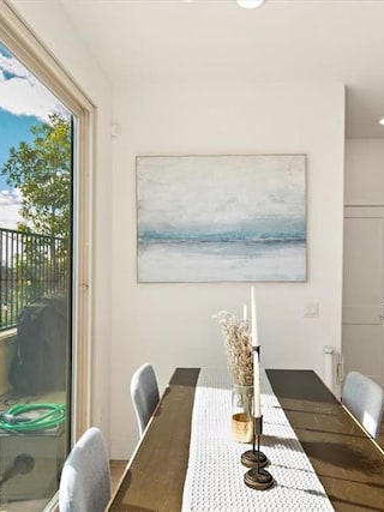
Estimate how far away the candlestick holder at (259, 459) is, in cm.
114.8
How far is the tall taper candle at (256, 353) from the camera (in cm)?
112.1
